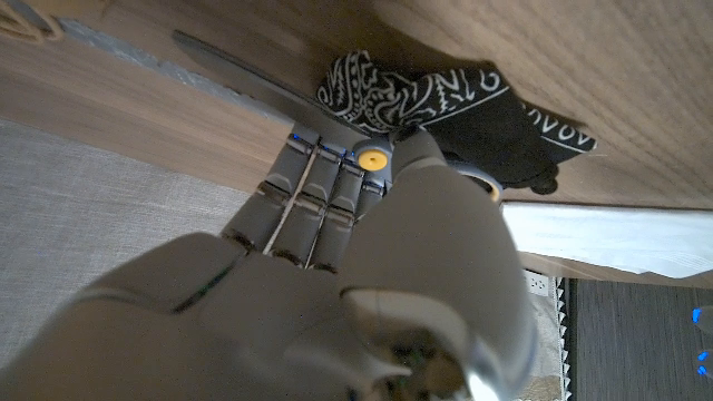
What is the distance between the camera and the spot at pixel [445, 17]?
58 mm
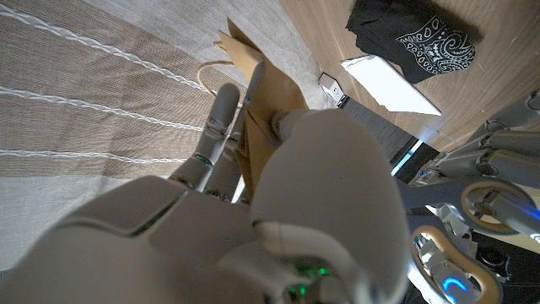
What is the distance between the camera and the spot at pixel [348, 188]?
53 mm
